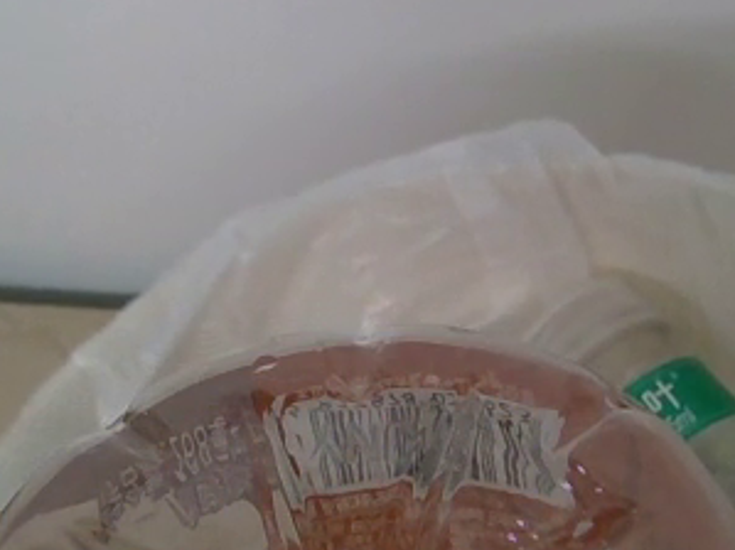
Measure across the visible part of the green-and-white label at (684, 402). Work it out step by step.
True size ≈ 2.0 cm
Edges: (654, 369), (709, 429)
Size in pixels = √((709 - 654)² + (429 - 369)²) = 81 px
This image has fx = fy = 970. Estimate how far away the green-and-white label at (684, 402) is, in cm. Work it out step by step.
Depth = focal length × true size / size in pixels = 970 × 2.0 / 81 = 24.0 cm
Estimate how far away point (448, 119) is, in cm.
45.3
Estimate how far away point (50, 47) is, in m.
0.472
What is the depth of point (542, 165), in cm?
24.1
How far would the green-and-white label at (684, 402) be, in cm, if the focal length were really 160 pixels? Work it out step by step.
Depth = focal length × true size / size in pixels = 160 × 2.0 / 81 = 4.0 cm
